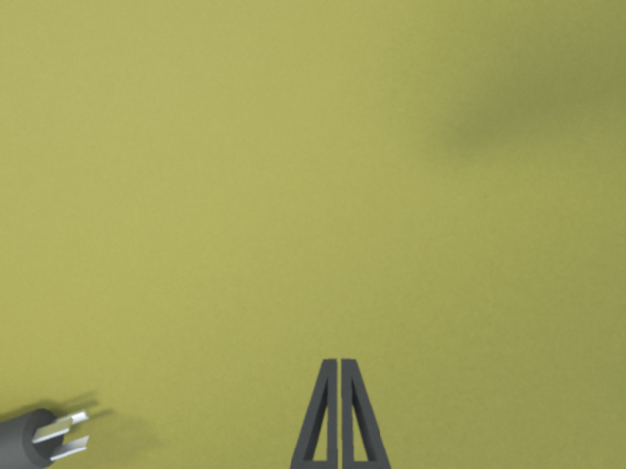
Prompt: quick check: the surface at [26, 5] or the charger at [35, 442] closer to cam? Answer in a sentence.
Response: Between the surface at [26, 5] and the charger at [35, 442], the lens is nearest to the surface at [26, 5].

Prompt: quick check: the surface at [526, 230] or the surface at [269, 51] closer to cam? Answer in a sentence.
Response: Between the surface at [526, 230] and the surface at [269, 51], the lens is nearest to the surface at [269, 51].

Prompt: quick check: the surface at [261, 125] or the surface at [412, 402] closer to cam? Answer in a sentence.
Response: Between the surface at [261, 125] and the surface at [412, 402], the lens is nearest to the surface at [261, 125].

